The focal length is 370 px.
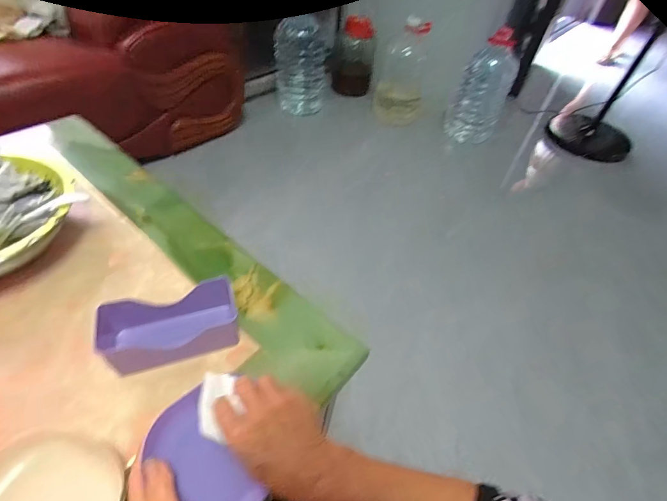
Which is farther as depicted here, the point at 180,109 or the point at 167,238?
the point at 180,109

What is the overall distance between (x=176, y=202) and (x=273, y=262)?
4.103 feet

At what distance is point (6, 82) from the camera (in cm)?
102.0

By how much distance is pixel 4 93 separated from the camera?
1022 millimetres

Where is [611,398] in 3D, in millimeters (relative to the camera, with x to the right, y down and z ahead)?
(775, 412, 1035)

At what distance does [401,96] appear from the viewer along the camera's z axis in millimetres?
1729

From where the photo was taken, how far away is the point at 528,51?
1.760 metres

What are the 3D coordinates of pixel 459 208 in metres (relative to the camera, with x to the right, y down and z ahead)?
(0.599, -0.199, 1.763)

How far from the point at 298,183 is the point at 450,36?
36.79 inches

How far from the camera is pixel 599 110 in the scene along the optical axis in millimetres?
1706

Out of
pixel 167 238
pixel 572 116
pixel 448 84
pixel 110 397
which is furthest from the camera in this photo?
pixel 572 116

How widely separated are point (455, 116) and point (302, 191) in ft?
2.665

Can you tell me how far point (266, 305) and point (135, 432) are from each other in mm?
202

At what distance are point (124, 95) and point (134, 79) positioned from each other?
0.062 meters

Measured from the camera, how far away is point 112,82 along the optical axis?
1.199 m

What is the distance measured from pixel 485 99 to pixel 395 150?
48.6cm

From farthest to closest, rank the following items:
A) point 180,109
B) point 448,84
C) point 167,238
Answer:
point 448,84, point 180,109, point 167,238

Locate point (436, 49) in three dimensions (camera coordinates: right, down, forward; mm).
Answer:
(426, -834, 1542)

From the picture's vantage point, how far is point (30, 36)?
119.5 cm

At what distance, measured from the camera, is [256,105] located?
1.730m

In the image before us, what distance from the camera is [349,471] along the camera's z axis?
30.1cm

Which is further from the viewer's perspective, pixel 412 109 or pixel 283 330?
pixel 412 109

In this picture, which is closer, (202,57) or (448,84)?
(202,57)
